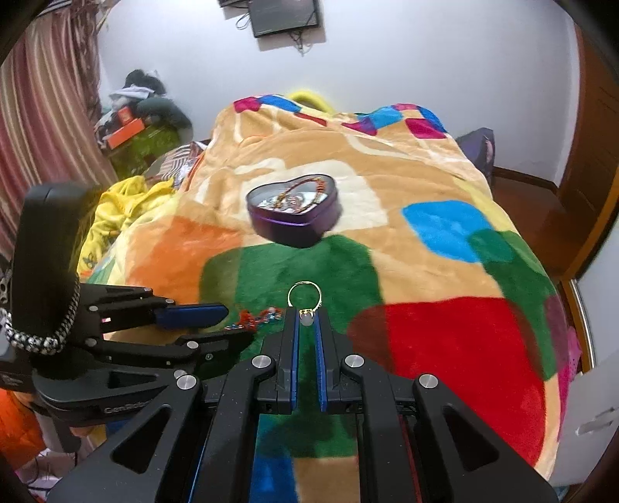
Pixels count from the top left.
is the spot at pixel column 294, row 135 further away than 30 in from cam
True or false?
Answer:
False
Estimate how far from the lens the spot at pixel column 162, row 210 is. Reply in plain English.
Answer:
I'd say 10.7 in.
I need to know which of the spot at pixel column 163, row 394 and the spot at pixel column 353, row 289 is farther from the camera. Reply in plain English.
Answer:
The spot at pixel column 353, row 289, I'd say.
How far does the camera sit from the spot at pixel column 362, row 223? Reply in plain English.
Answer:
Approximately 9.2 in.
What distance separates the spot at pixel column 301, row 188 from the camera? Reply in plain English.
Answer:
It's about 10.4 in away.
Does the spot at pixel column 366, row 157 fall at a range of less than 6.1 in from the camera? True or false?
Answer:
False
